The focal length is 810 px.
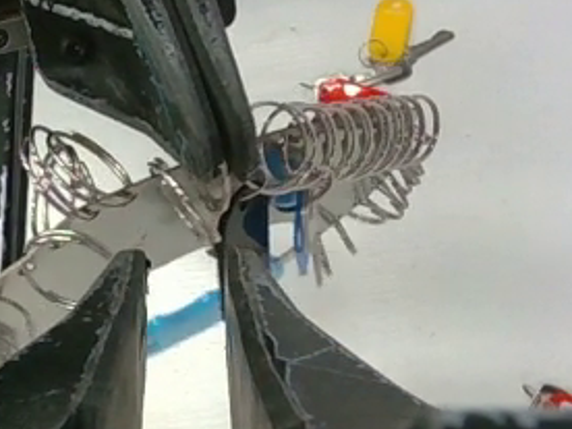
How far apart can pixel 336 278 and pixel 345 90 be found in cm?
11.5

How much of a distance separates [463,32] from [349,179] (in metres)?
0.33

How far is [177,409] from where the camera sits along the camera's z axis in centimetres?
43.9

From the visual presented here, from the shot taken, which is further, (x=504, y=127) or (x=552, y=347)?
(x=504, y=127)

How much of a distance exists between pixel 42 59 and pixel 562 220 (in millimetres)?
326

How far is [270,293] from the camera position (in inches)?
4.68

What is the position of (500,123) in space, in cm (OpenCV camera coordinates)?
(12.1, -5.2, 47.4)

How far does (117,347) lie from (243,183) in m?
0.07

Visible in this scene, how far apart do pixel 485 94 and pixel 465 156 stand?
0.04 m

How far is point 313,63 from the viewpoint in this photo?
19.73 inches

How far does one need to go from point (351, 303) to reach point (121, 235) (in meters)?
0.28

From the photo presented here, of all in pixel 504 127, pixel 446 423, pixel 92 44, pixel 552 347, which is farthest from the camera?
pixel 504 127

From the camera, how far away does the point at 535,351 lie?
429 millimetres

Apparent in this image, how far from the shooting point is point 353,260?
0.46 m

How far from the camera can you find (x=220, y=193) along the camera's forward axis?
6.61 inches

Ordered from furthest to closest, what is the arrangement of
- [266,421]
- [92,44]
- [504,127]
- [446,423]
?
[504,127] > [92,44] > [266,421] > [446,423]

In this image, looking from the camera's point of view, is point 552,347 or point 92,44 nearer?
point 92,44

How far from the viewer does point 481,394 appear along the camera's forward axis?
0.42 m

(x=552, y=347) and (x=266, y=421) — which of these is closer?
(x=266, y=421)

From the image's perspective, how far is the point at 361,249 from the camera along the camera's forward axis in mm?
457

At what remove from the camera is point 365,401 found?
8.2 centimetres

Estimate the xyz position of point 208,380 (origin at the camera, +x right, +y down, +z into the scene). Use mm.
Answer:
(-43, 90, 442)

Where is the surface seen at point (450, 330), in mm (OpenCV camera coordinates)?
(85, 60, 437)
